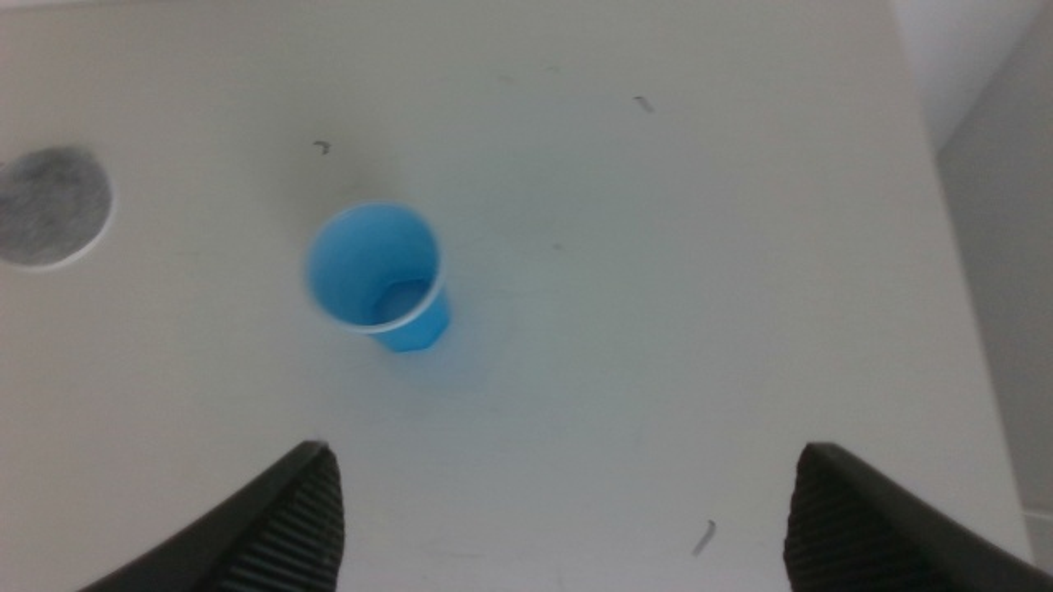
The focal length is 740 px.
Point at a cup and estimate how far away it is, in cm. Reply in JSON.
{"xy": [374, 257], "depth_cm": 40.6}
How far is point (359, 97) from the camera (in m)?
0.504
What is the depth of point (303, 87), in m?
0.512
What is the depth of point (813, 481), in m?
0.109
